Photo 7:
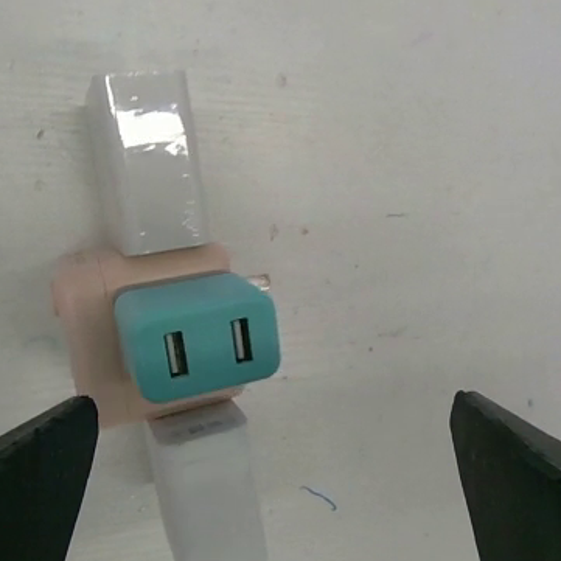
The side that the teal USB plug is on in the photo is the left.
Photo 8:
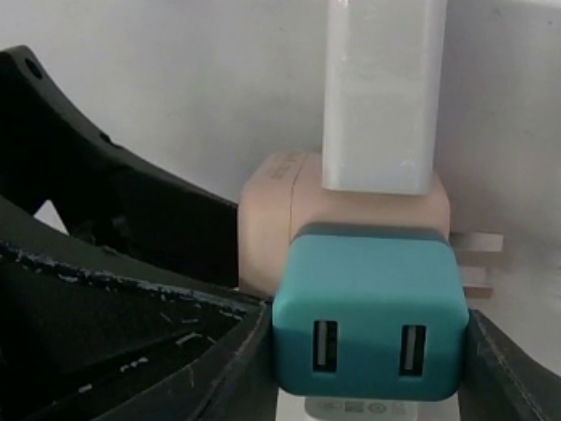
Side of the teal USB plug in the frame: right.
